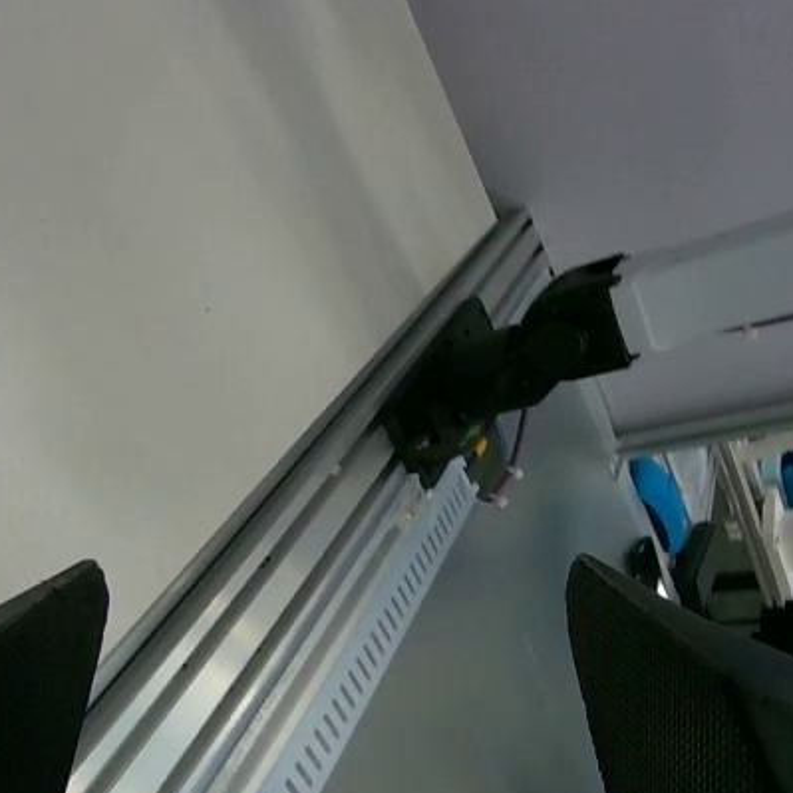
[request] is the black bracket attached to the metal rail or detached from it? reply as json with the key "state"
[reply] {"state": "attached"}
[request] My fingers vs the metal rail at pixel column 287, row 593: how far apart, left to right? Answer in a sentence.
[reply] In the left-right direction, the metal rail at pixel column 287, row 593 is displaced from the claw by 0.026 meters to the left.
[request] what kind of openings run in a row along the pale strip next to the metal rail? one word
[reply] slots
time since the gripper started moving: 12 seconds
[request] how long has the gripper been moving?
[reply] it's been moving for 12 seconds.
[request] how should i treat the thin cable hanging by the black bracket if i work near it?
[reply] gently, don't snag or pull it
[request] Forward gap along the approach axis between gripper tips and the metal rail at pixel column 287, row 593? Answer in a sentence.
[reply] Along the gripper's pointing direction, the metal rail at pixel column 287, row 593 lies ahead of the fingertips by 0.147 meters.
